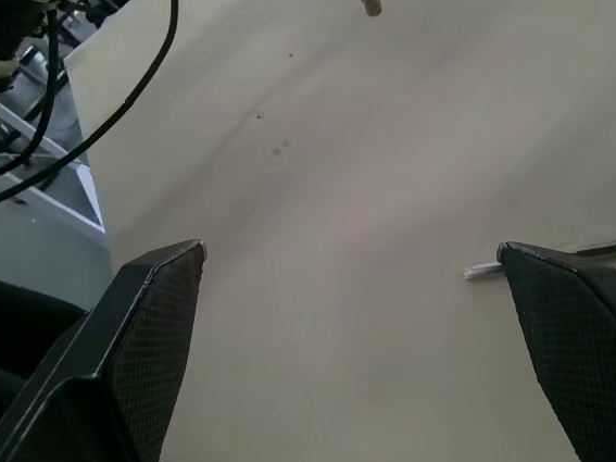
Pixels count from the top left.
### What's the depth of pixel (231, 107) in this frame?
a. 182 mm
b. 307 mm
b

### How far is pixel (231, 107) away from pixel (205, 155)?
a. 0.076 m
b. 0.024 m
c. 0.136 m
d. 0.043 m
d

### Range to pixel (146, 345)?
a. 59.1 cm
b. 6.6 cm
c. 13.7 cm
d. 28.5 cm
b

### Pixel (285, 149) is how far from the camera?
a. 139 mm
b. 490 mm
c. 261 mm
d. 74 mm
c

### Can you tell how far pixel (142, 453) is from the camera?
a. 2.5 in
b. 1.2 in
a

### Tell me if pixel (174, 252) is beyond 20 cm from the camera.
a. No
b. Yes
a

